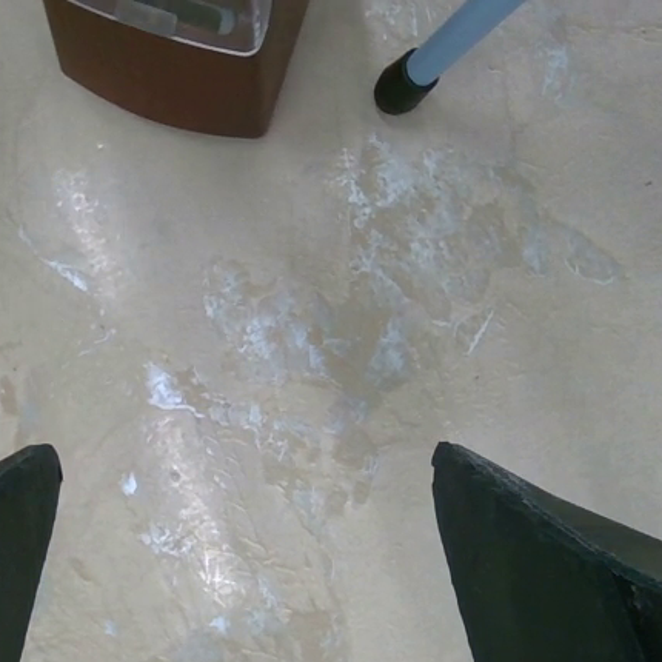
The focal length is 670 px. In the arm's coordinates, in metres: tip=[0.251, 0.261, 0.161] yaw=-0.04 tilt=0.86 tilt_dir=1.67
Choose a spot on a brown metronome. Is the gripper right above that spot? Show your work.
Brown metronome: pixel (183, 60)
Where the gripper would land: (298, 449)
Gap right in the picture ~ -0.035 m
Gap up in the picture ~ 0.144 m
Picture right, in the arm's axes = (cos(yaw), sin(yaw)) = (cos(-0.04), sin(-0.04)) = (0.999, -0.040)
Picture up, in the arm's axes = (-sin(yaw), cos(yaw)) = (0.040, 0.999)
Move = gap right * picture right + gap up * picture up = -0.035 * (0.999, -0.040) + 0.144 * (0.040, 0.999) = (-0.029, 0.145) m
Goal = tip + move = (0.251, 0.261) + (-0.029, 0.145) = (0.222, 0.406) m
Distance to move = sqrt((-0.029)**2 + 0.145**2) = 0.148 m
Lined up (within 0.02 m)? 0.148 >= 0.02, so no
